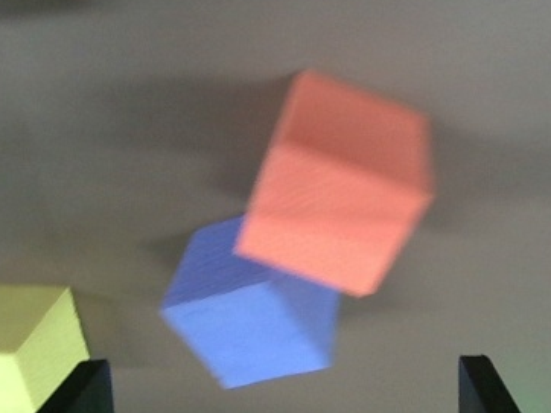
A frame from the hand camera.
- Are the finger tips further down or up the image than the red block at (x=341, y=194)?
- Down
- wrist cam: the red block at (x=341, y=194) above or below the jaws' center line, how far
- Up by 36 millimeters
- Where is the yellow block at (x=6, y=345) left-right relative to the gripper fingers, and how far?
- Left by 159 millimeters
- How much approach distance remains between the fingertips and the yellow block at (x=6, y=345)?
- ~145 millimeters
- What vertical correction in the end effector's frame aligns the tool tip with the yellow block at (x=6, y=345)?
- Down by 62 millimeters
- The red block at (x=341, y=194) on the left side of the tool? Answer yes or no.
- No
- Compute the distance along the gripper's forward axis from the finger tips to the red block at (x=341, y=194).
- ~63 millimeters
